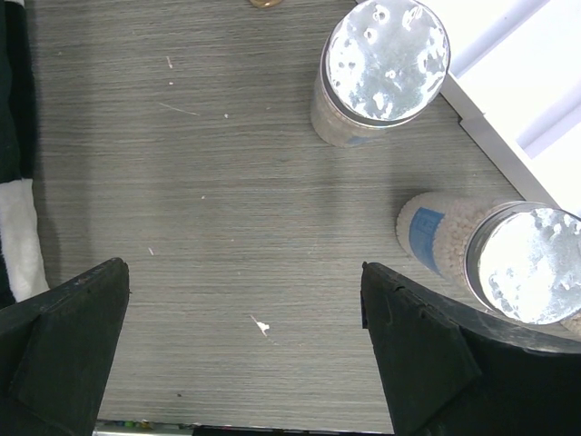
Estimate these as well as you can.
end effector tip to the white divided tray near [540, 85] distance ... 30.2cm.
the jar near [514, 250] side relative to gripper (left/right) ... Right.
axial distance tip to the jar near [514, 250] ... 2.4cm.
